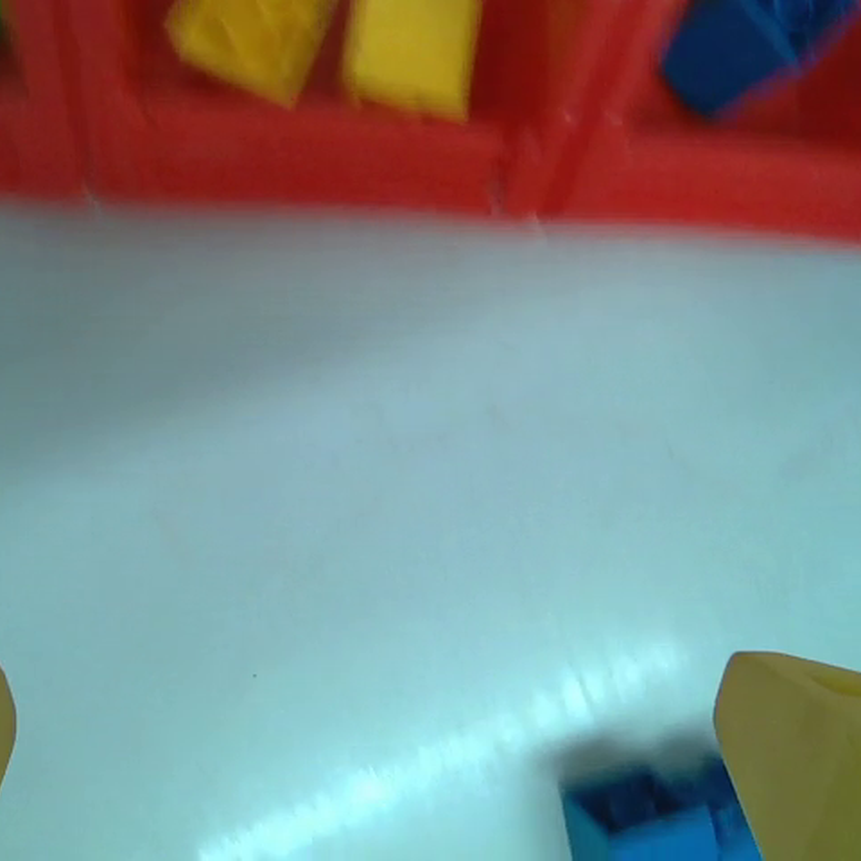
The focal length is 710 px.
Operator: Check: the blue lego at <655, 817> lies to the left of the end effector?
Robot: Nope.
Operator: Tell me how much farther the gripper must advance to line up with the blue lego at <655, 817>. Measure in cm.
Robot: 6.6
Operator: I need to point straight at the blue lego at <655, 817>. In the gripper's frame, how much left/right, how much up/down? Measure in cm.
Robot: right: 8.7, down: 11.8
